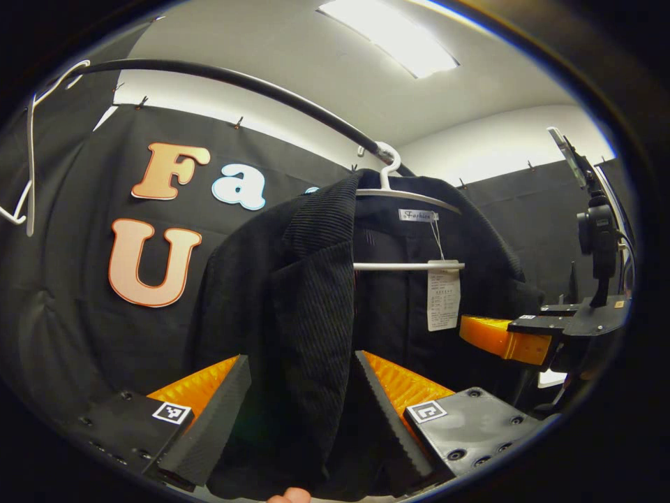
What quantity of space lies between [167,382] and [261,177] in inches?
38.20

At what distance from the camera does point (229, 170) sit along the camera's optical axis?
76.6cm

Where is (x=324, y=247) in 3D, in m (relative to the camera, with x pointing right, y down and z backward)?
(-0.008, -0.004, -0.181)

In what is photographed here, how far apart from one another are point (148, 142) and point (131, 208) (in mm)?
356

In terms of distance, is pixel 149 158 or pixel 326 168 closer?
pixel 149 158

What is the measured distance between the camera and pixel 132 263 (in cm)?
46.5

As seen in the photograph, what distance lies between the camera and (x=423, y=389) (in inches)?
3.40

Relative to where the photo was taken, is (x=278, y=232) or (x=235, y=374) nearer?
(x=235, y=374)

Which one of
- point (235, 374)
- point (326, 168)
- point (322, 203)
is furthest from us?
point (326, 168)

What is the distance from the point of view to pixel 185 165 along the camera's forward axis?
642 millimetres

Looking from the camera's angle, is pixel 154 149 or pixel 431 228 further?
pixel 154 149

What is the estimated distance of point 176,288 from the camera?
54.6cm

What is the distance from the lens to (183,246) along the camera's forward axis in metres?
0.586

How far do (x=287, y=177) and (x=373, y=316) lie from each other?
898 mm

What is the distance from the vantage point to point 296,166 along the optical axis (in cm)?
100.4

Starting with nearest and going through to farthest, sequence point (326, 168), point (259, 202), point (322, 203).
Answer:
1. point (322, 203)
2. point (259, 202)
3. point (326, 168)

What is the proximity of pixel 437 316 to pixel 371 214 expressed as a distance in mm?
154

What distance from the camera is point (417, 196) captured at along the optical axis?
0.254 metres

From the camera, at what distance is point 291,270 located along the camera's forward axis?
186 mm

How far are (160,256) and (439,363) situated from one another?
74.3cm

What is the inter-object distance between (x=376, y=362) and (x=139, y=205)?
2.626ft

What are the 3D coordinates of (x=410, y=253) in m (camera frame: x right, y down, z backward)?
(0.088, 0.003, -0.248)

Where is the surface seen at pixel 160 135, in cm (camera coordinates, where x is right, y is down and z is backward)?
(-68.5, -55.7, -58.6)
